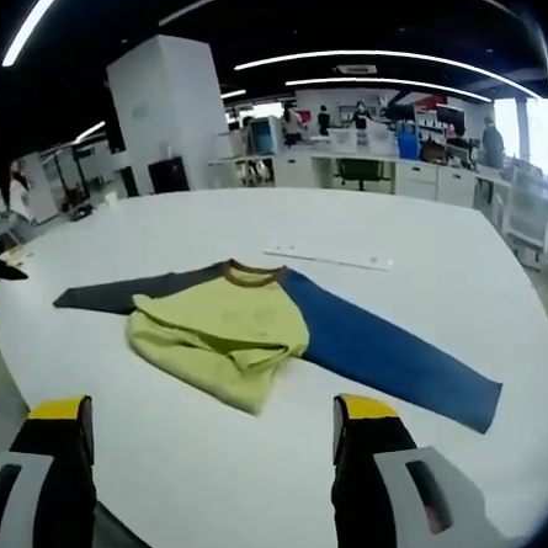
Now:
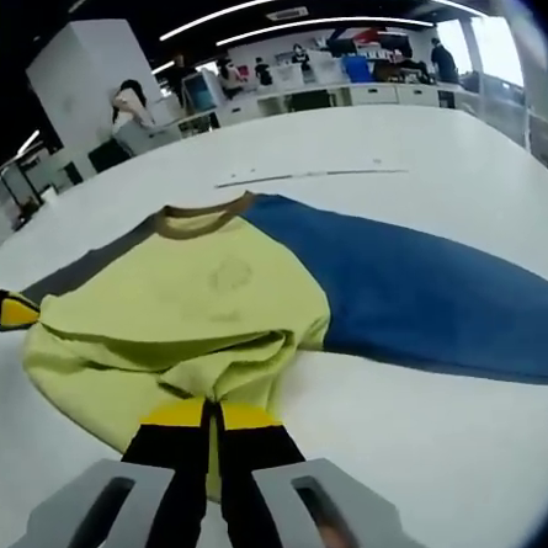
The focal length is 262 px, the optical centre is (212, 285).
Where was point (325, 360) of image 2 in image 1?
[301, 362]
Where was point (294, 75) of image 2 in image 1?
[350, 140]
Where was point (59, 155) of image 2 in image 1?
[119, 157]
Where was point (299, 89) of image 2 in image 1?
[351, 154]
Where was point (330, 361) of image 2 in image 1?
[303, 363]
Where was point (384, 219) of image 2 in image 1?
[357, 303]
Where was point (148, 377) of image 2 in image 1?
[218, 354]
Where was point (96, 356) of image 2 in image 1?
[191, 340]
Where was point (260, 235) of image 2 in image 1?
[286, 297]
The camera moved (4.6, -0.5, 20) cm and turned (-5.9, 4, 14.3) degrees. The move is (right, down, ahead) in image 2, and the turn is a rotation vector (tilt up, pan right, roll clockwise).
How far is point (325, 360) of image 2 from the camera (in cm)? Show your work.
In image 1: (301, 362)
Lens distortion: too large to triangulate
Depth by eye: about 14.1 cm
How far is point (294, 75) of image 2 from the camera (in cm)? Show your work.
In image 1: (350, 140)
Lens distortion: too large to triangulate
Depth by eye: about 151.8 cm
